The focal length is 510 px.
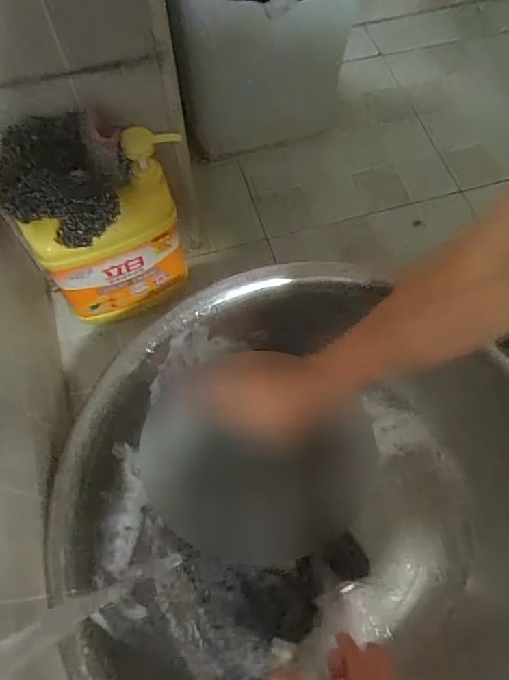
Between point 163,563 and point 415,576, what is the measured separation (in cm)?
25.6

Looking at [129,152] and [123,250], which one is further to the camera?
[123,250]

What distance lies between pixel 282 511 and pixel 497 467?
238mm

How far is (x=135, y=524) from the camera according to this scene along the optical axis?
48.7 cm

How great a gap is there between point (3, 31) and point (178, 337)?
11.10 inches

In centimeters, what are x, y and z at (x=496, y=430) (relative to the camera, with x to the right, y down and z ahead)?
(26.6, 9.9, 56.2)

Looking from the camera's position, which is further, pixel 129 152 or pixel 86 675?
pixel 129 152

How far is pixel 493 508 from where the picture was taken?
0.545 m

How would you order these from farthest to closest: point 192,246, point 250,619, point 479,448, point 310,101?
point 310,101
point 192,246
point 479,448
point 250,619

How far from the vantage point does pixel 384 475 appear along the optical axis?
1.872 ft

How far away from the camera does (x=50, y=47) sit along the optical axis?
1.303ft

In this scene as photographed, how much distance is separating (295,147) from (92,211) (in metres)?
0.418

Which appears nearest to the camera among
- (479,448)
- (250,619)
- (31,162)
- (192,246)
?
(31,162)

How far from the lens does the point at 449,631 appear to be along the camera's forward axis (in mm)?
502

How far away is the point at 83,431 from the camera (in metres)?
0.451

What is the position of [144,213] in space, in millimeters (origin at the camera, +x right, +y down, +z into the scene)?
(-108, -124, 498)

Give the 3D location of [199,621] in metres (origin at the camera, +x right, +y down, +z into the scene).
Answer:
(-0.052, 0.265, 0.491)

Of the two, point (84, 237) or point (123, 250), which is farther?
point (123, 250)

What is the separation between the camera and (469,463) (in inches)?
22.13

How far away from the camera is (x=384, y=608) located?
0.518 metres

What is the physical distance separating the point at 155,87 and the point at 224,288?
192mm

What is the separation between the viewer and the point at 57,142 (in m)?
0.440

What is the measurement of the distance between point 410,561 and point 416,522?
0.040m
